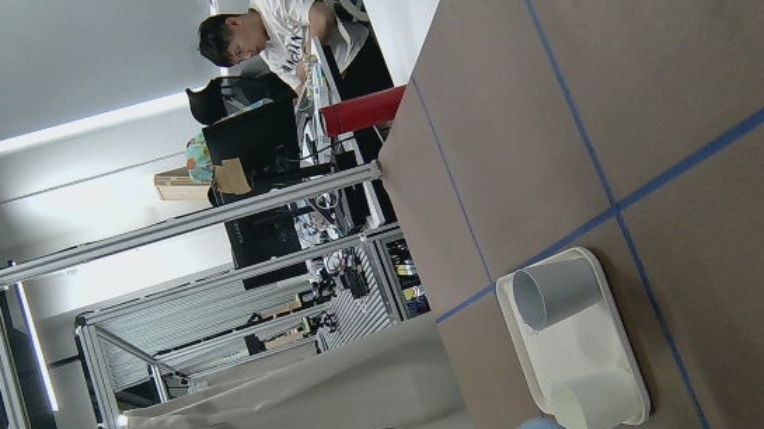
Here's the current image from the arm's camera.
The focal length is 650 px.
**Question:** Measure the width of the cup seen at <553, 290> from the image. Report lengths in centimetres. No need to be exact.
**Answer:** 7 centimetres.

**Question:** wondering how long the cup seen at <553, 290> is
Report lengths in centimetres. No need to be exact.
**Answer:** 10 centimetres.

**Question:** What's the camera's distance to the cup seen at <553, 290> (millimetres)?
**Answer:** 730 millimetres.

